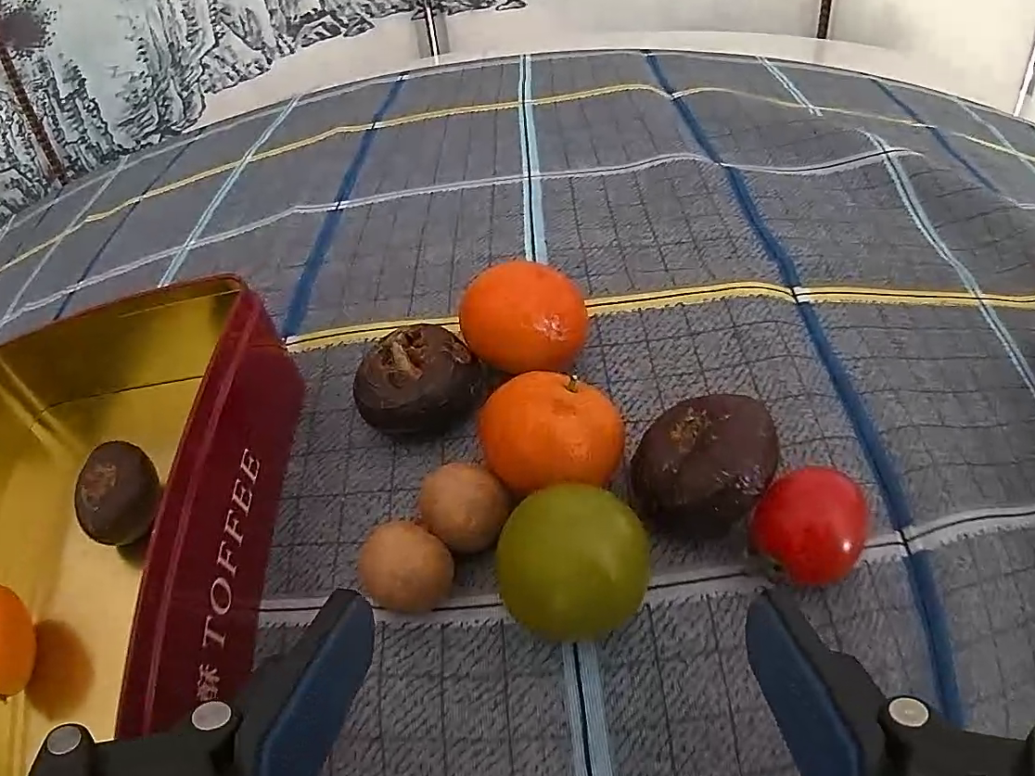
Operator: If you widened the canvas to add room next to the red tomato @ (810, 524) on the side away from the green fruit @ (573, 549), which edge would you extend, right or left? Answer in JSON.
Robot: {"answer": "right"}
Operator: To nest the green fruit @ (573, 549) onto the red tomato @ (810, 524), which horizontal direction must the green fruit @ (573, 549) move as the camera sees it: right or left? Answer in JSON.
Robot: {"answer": "right"}
